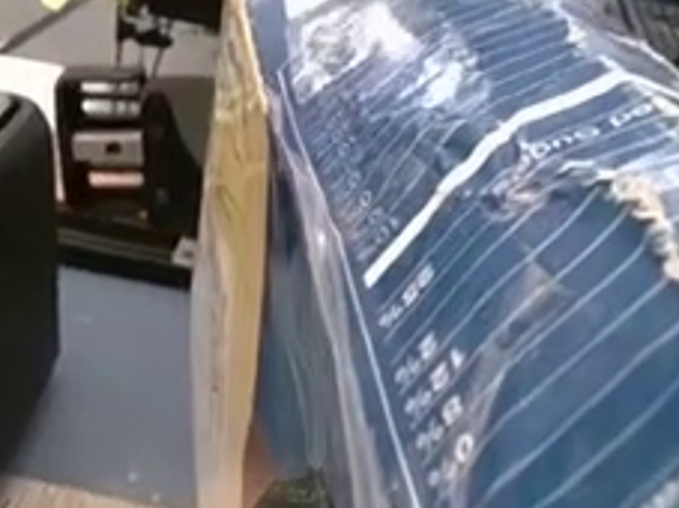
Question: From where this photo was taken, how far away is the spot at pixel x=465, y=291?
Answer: The spot at pixel x=465, y=291 has a depth from the camera of 3.6 inches.

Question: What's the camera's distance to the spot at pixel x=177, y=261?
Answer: In camera coordinates, the spot at pixel x=177, y=261 has a depth of 28.3 inches.

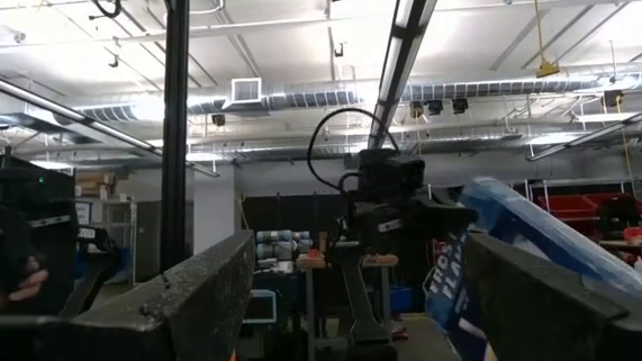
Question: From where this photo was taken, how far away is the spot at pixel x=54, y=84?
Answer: The spot at pixel x=54, y=84 has a depth from the camera of 141.9 inches.

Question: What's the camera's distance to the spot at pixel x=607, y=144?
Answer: In camera coordinates, the spot at pixel x=607, y=144 has a depth of 189.9 inches.

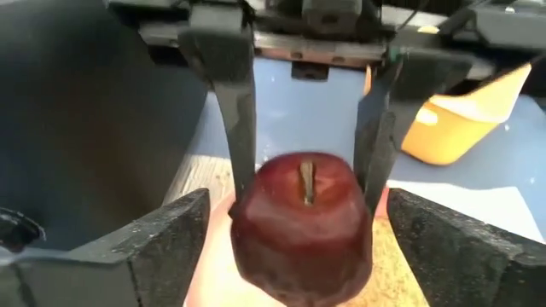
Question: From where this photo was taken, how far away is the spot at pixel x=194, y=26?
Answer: The spot at pixel x=194, y=26 has a depth from the camera of 4.2 inches.

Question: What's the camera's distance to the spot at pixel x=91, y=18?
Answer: In camera coordinates, the spot at pixel x=91, y=18 has a depth of 5.0 inches.

